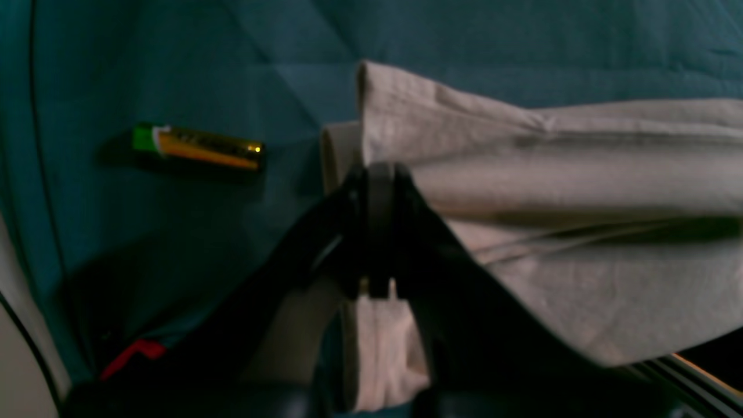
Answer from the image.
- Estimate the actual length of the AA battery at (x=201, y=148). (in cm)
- Approximately 5.3 centimetres.
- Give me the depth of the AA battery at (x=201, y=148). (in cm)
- Approximately 13.4 centimetres.
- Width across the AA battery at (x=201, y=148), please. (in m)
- Approximately 0.013 metres.
